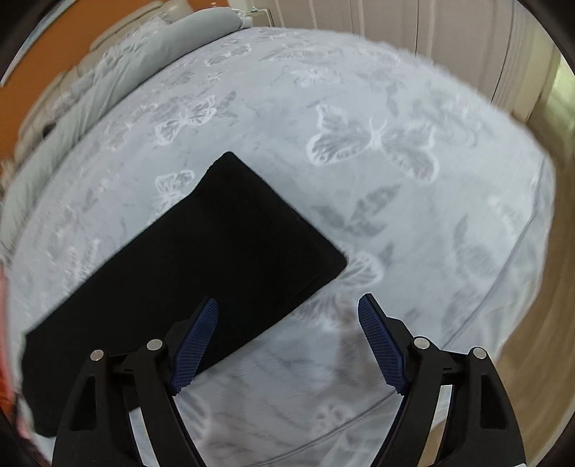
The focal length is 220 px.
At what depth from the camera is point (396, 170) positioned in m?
0.16

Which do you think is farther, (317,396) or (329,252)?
(329,252)

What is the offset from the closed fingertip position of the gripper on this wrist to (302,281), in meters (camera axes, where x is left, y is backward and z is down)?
(-0.007, -0.012, -0.011)

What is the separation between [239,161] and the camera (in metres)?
0.20

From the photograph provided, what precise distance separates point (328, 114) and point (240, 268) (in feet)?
0.59

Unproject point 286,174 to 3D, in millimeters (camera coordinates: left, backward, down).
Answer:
(2, -181, -56)

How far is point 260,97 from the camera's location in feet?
0.82

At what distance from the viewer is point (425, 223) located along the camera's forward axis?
141 mm

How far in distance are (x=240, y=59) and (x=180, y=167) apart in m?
0.33

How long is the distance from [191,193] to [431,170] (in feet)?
0.72

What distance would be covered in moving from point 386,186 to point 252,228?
0.11m

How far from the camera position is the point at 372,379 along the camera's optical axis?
10.7 centimetres

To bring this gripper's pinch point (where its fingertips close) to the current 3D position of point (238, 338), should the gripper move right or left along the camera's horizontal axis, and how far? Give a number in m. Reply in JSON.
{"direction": "left", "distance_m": 0.034}

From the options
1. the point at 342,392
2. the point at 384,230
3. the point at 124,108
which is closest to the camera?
the point at 342,392

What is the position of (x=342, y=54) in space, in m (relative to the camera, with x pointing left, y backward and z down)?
(-0.094, -0.282, -0.331)

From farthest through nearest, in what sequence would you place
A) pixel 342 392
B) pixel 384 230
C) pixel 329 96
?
pixel 329 96
pixel 384 230
pixel 342 392

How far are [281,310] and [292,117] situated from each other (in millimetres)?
195

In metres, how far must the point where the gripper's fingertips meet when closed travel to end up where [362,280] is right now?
0.05

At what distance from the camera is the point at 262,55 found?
334 millimetres

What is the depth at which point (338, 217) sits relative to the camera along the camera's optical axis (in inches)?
6.14

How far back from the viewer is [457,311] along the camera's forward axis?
0.11m

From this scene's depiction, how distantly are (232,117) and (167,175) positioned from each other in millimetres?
106

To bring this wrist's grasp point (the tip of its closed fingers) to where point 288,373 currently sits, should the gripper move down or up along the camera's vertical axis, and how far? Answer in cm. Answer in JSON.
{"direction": "down", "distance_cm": 4.4}

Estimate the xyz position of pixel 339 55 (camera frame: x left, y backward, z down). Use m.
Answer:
(-0.088, -0.282, -0.327)

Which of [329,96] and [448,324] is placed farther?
[329,96]

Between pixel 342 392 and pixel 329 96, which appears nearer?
pixel 342 392

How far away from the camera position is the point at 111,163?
11.21 inches
